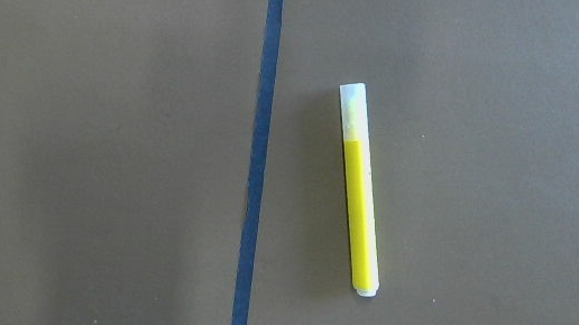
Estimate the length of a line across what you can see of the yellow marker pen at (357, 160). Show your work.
Actual span ~ 13.4 cm
Opposite edges: (352, 84), (366, 296)
Apparent span = sqrt((366 - 352)**2 + (296 - 84)**2) = 212 px
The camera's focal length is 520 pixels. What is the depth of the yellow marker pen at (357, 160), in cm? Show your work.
Depth = focal length * actual span / apparent span = 520 * 13.4 / 212 = 32.9 cm
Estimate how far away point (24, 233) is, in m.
0.34
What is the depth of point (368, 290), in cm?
32.6
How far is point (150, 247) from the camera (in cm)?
34.0
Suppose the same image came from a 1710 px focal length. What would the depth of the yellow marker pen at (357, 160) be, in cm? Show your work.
Depth = focal length * actual span / apparent span = 1710 * 13.4 / 212 = 108.1 cm
